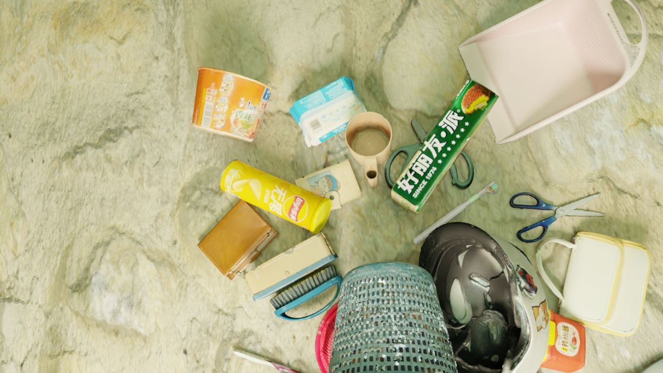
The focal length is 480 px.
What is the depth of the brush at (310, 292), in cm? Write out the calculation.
Edge pixels: (275, 315), (341, 278)
Actual span across the view ≈ 14.1 cm
Span in the image = √((341 − 275)² + (315 − 278)²) = 76 px
Depth = focal length × actual span ÷ span in the image = 480 × 14.1 ÷ 76 = 89.1 cm
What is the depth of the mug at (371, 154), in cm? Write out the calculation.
Edge pixels: (371, 111), (371, 186)
Actual span across the view ≈ 14.1 cm
Span in the image = 186 − 111 = 75 px
Depth = focal length × actual span ÷ span in the image = 480 × 14.1 ÷ 75 = 90.2 cm
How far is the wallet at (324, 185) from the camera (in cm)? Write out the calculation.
Edge pixels: (295, 184), (349, 162)
Actual span across the view ≈ 11.4 cm
Span in the image = √((349 − 295)² + (184 − 162)²) = 58 px
Depth = focal length × actual span ÷ span in the image = 480 × 11.4 ÷ 58 = 94.3 cm
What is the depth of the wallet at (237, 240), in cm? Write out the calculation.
Edge pixels: (213, 263), (261, 215)
Actual span across the view ≈ 13.3 cm
Span in the image = √((261 − 213)² + (263 − 215)²) = 68 px
Depth = focal length × actual span ÷ span in the image = 480 × 13.3 ÷ 68 = 93.9 cm
